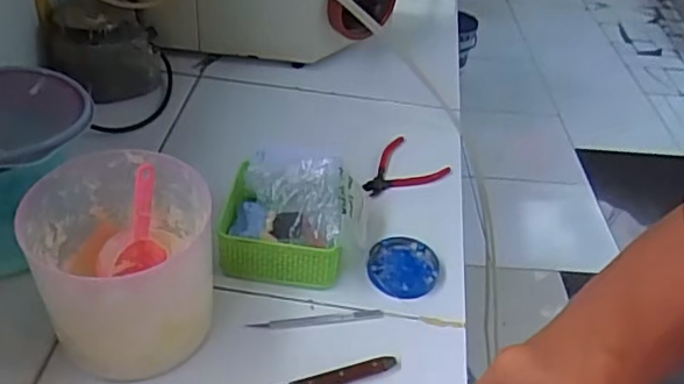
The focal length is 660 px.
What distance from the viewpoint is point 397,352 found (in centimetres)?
65.0

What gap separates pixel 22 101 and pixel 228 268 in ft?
0.89

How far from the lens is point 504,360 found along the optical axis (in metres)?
0.32

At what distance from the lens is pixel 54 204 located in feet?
1.98

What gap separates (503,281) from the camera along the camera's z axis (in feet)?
5.85

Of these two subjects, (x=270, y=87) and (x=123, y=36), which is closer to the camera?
(x=123, y=36)

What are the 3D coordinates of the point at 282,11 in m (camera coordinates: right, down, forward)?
(-0.101, -0.303, 1.097)

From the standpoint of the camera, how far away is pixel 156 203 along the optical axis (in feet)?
2.15

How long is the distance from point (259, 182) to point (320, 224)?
0.09 metres

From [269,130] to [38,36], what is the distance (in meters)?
0.36

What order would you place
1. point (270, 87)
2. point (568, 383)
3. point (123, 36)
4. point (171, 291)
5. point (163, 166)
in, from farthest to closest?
1. point (270, 87)
2. point (123, 36)
3. point (163, 166)
4. point (171, 291)
5. point (568, 383)

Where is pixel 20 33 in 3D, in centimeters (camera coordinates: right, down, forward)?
(-43.0, -21.2, 86.0)

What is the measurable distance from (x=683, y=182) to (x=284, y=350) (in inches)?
80.97

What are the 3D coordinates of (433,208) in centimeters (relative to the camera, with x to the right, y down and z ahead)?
(11.2, 2.1, 81.2)

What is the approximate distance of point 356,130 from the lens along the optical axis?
1064 mm

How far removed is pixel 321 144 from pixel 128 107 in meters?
0.32

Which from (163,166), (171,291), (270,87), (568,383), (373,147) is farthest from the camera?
(373,147)

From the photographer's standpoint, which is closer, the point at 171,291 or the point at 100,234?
the point at 171,291

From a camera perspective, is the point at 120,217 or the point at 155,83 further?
the point at 155,83

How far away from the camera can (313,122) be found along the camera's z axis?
103.6 cm

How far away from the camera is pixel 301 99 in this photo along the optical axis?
3.270 ft

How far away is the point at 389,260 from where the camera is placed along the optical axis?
0.74 metres

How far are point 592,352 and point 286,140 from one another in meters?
0.79
